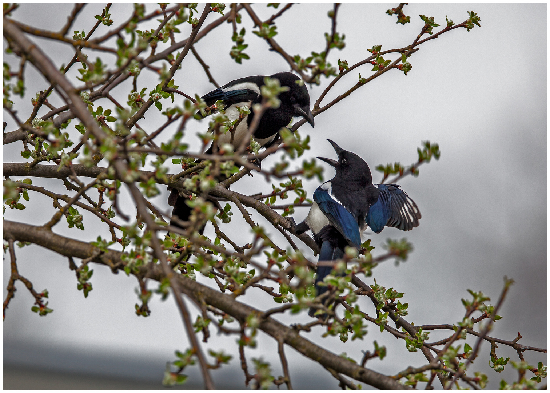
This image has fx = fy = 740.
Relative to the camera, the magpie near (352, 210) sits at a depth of 129.3 centimeters.
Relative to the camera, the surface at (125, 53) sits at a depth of 82.5 centimeters.
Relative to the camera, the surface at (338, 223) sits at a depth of 123.4 centimeters.
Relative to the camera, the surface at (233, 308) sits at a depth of 87.4 centimeters.
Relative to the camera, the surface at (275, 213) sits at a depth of 114.8 centimeters.
